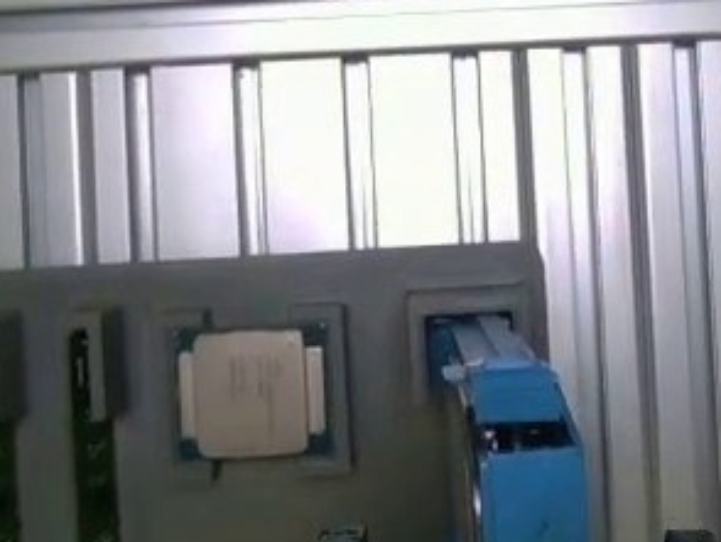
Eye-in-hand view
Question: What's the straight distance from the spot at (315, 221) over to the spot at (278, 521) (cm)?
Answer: 10.4 centimetres

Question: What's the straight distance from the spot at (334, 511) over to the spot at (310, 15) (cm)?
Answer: 17.5 centimetres

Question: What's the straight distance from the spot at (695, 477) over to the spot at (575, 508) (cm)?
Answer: 17.7 centimetres

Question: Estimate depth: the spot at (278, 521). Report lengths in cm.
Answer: 34.5 centimetres

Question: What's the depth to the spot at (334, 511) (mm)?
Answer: 344 millimetres

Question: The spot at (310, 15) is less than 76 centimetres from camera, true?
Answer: Yes

